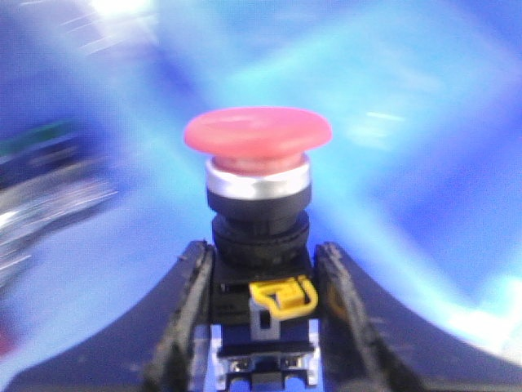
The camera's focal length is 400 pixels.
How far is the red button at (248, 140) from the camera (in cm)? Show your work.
Physical span ~ 3.9 cm
Edge pixels: (185, 140), (328, 140)
Apparent span = 328 - 185 = 143 px
Distance from the camera = focal length * physical span / apparent span = 400 * 3.9 / 143 = 10.9 cm
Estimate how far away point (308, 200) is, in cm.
11.5
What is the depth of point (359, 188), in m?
0.387
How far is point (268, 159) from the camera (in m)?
0.104
